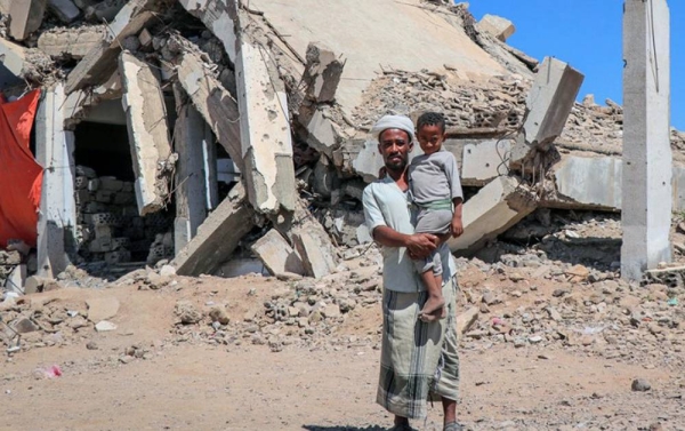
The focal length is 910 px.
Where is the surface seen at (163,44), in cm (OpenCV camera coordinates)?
(-216, -207, 1105)

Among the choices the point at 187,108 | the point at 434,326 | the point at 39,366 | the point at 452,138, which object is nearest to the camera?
the point at 434,326

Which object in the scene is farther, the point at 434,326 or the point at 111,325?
the point at 111,325

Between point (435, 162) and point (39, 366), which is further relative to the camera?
point (39, 366)

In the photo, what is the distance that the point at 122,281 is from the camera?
32.9 feet

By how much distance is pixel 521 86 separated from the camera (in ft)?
38.1

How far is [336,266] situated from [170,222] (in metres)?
5.60

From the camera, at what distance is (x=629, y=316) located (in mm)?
6938

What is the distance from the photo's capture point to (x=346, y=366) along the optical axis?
6.45 metres

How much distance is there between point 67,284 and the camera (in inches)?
449

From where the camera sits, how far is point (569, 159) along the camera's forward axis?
8500mm

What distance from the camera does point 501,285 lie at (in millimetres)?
7824

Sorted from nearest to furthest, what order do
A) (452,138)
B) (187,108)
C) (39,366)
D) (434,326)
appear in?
(434,326), (39,366), (452,138), (187,108)

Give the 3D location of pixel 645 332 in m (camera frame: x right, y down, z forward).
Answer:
(2.20, 0.85, 6.64)

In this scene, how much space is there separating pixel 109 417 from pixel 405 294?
6.75 feet

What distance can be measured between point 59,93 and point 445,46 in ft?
18.3

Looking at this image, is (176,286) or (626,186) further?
(176,286)

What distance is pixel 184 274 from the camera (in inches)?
400

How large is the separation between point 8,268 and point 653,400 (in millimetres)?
10001

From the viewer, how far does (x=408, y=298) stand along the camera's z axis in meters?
3.99

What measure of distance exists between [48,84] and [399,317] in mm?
9847

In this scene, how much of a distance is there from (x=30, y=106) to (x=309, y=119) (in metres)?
4.86

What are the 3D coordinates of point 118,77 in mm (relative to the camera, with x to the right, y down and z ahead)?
(-2900, -1786, 11805)
